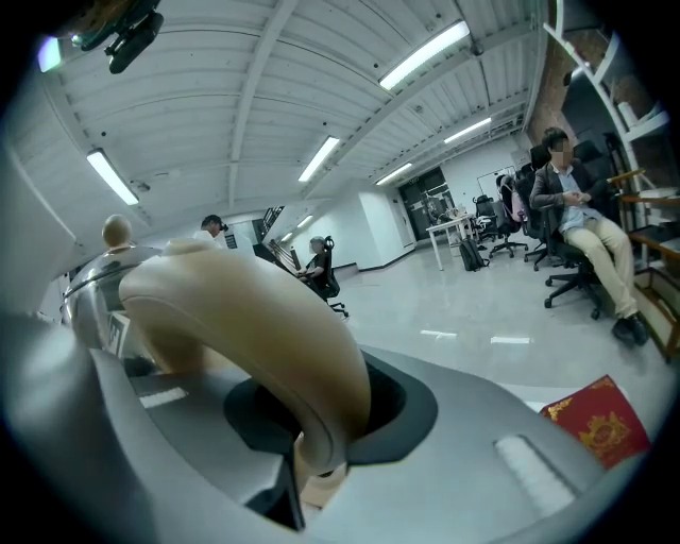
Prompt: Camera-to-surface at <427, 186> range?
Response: 4.4 metres.

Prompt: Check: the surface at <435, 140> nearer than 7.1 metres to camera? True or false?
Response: True.

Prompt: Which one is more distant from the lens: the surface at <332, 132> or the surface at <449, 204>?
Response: The surface at <449, 204>.

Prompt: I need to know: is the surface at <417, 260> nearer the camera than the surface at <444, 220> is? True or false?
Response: False.

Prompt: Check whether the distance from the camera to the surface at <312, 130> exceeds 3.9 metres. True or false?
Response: False.

